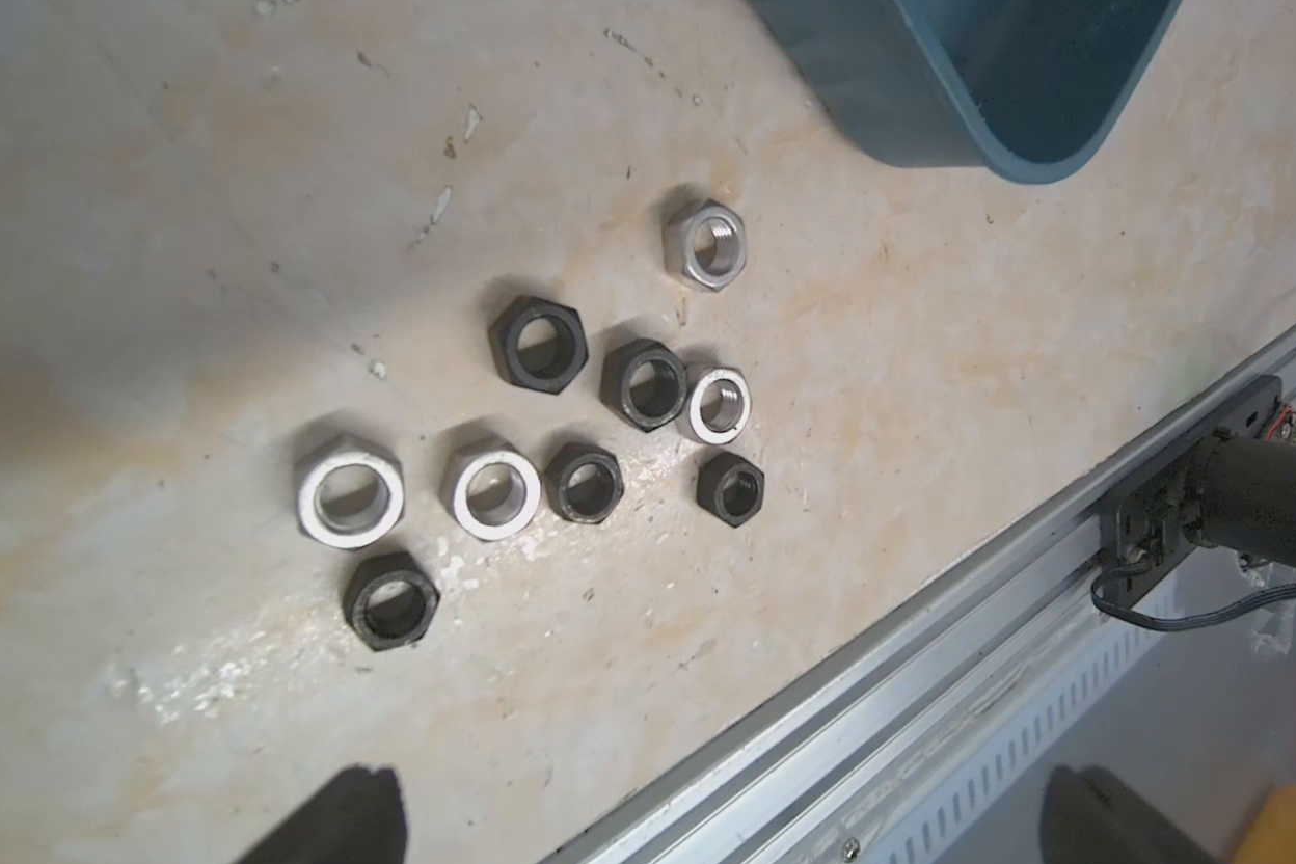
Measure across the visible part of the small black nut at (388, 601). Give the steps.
Actual span ≈ 2.4 cm
Opposite edges: (359, 565), (419, 639)
Span in pixels = sqrt((419 - 359)^2 + (639 - 565)^2) = 95 px
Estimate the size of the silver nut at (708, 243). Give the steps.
Actual span ≈ 2.7 cm
Opposite edges: (677, 275), (737, 215)
Span in pixels = sqrt((737 - 677)^2 + (275 - 215)^2) = 85 px
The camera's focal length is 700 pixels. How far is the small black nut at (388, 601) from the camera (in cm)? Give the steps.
Depth = focal length * actual span / span in pixels = 700 * 2.4 / 95 = 17.7 cm
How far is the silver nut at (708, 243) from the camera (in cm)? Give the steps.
Depth = focal length * actual span / span in pixels = 700 * 2.7 / 85 = 22.2 cm
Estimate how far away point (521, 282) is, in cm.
19.6
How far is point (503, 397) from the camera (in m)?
0.20
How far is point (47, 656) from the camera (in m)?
0.15
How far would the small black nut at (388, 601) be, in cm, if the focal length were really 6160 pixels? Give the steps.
Depth = focal length * actual span / span in pixels = 6160 * 2.4 / 95 = 155.6 cm
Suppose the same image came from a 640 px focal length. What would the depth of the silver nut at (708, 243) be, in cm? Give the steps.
Depth = focal length * actual span / span in pixels = 640 * 2.7 / 85 = 20.3 cm
